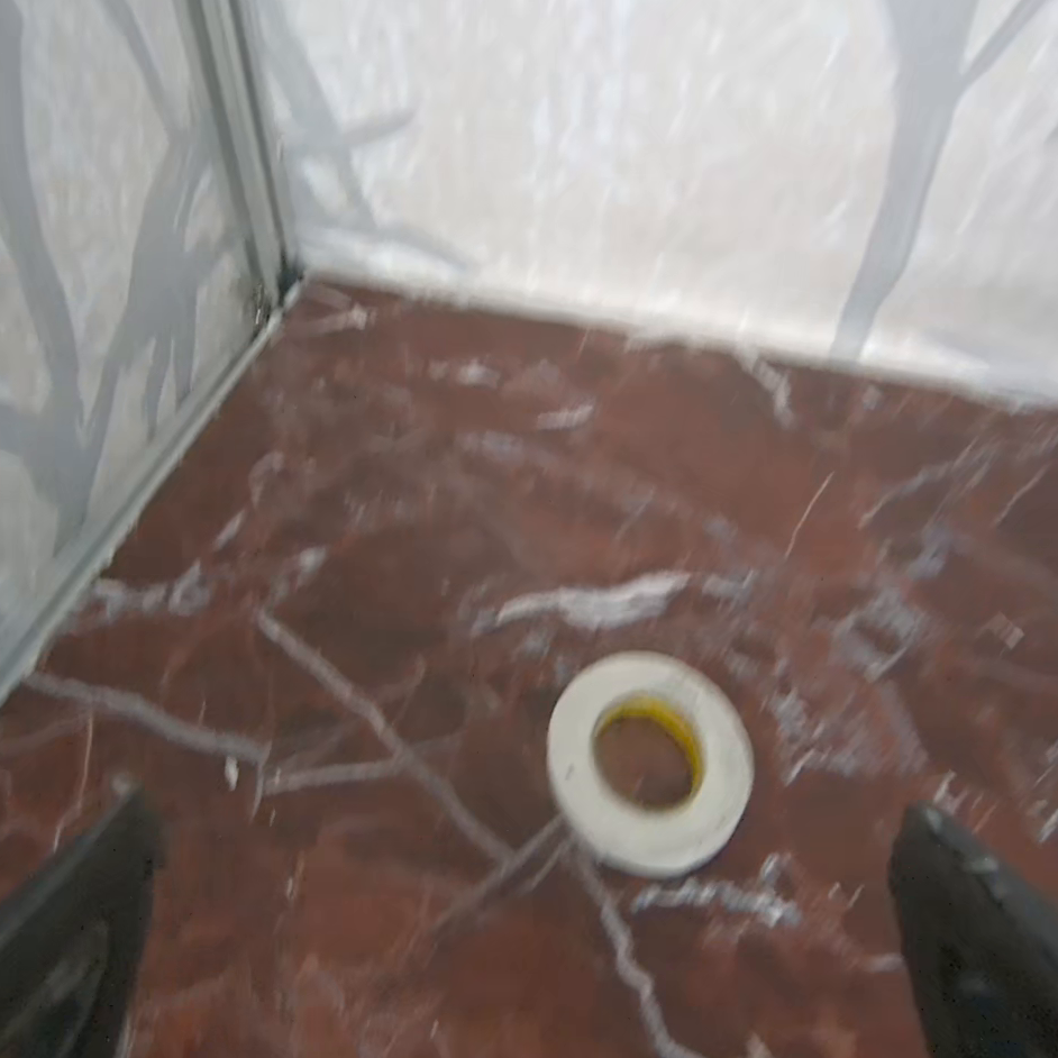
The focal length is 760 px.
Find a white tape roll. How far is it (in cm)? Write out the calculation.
Pixel: (646, 840)
Edges: (565, 818), (732, 707)
Size in the image = sqrt((732 - 565)^2 + (818 - 707)^2) = 201 px
True size: about 7.5 cm
Depth = focal length * true size / size in the image = 760 * 7.5 / 201 = 28.4 cm
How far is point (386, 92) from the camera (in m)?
0.450
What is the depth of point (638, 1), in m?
0.391
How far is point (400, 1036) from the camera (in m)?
0.227
